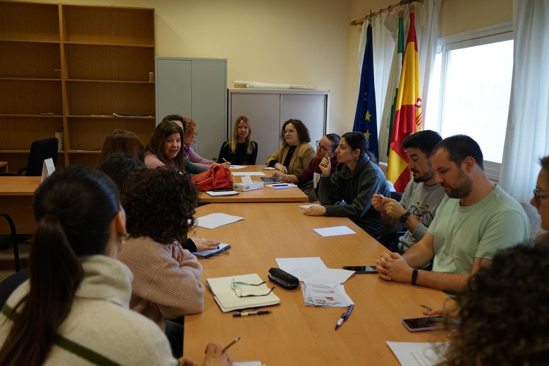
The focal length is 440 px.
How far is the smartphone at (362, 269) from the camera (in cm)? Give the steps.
Edges: (342, 268), (376, 268)
Physical span across the line of sight: about 15.7 cm
Apparent span = 376 - 342 = 34 px
Distance from the camera = focal length * physical span / apparent span = 440 * 15.7 / 34 = 203.2 cm
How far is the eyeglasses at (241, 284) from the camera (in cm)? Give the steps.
Edges: (231, 287), (274, 288)
Physical span across the line of sight: about 17.5 cm
Apparent span = sqrt((274 - 231)^2 + (288 - 287)^2) = 43 px
Distance from the camera = focal length * physical span / apparent span = 440 * 17.5 / 43 = 179.1 cm
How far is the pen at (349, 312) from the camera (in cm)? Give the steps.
Edges: (352, 304), (345, 320)
Physical span across the line of sight: about 6.6 cm
Apparent span = sqrt((352 - 345)^2 + (320 - 304)^2) = 17 px
Distance from the camera = focal length * physical span / apparent span = 440 * 6.6 / 17 = 170.8 cm
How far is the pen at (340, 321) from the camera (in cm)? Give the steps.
Edges: (344, 312), (335, 330)
Physical span across the line of sight: about 7.0 cm
Apparent span = sqrt((344 - 335)^2 + (330 - 312)^2) = 20 px
Distance from the camera = focal length * physical span / apparent span = 440 * 7.0 / 20 = 154.0 cm
